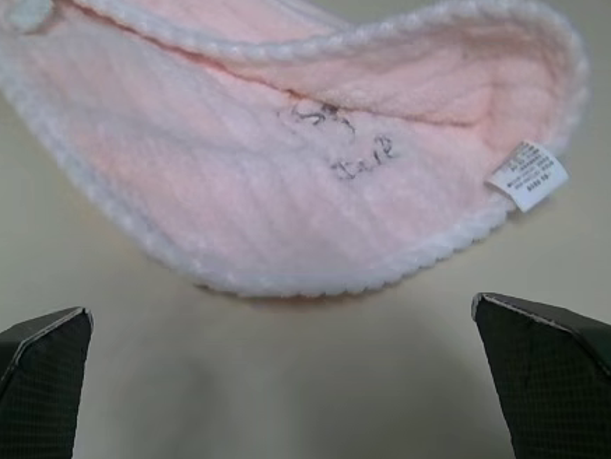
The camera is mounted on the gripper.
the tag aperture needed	2 cm
